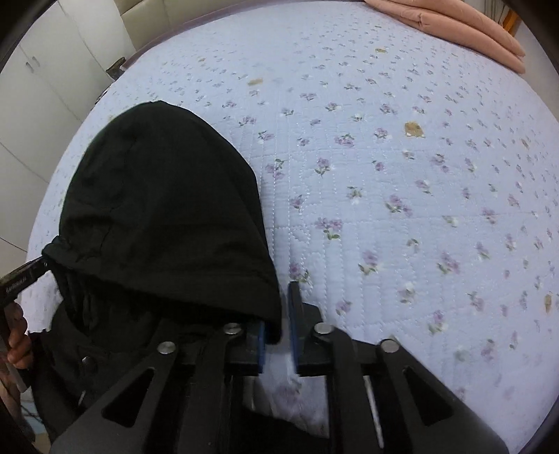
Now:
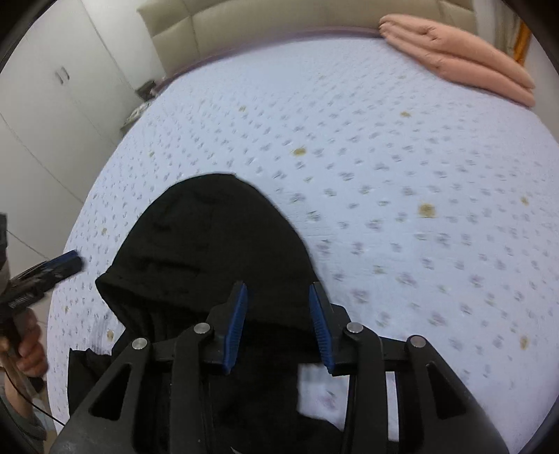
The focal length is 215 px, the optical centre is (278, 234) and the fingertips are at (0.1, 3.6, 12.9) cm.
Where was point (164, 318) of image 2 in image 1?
[86, 285]
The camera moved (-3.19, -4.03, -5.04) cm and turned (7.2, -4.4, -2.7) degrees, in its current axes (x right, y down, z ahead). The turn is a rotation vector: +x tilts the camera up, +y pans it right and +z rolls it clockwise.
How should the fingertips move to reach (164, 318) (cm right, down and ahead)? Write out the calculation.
Match in image 1: (86, 285)
Lens distortion: too large to triangulate
Depth by eye ≈ 18.1 cm
Right of the camera ≈ -11.3 cm
Down from the camera ≈ 8.5 cm
Offset = (right, down, depth) − fingertips = (-11.3, 8.5, 18.1) − (0.1, 3.6, 12.9) = (-11.4, 4.9, 5.2) cm
Between the fingers? no
